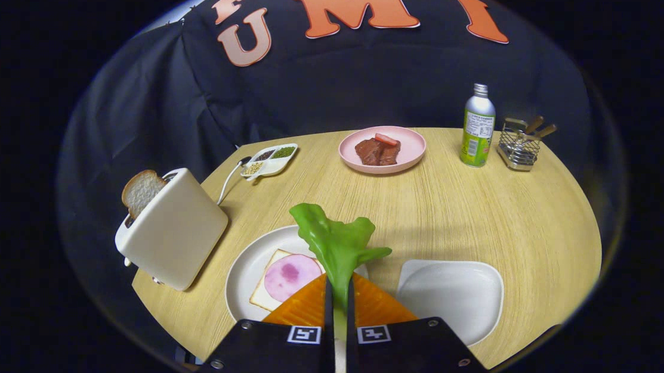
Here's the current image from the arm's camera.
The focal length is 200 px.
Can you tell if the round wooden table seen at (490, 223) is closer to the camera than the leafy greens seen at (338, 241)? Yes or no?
No.
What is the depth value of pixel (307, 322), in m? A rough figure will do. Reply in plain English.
It's 0.07 metres away.
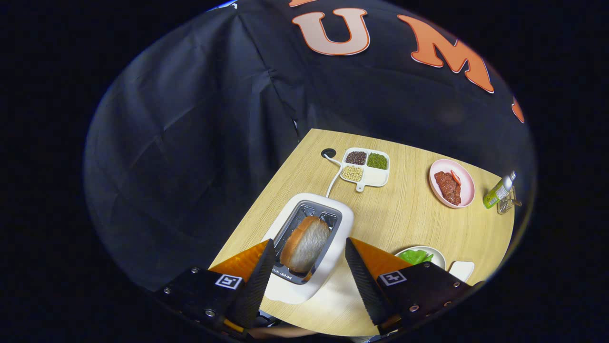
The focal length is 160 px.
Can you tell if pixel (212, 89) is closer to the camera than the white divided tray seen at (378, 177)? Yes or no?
No.
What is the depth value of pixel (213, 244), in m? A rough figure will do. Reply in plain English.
It's 0.74 metres away.
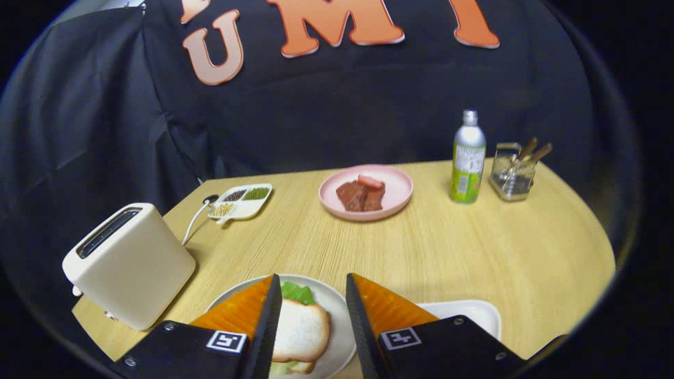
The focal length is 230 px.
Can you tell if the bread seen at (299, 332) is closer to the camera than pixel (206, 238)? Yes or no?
Yes.
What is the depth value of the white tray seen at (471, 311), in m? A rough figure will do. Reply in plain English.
It's 0.19 metres away.
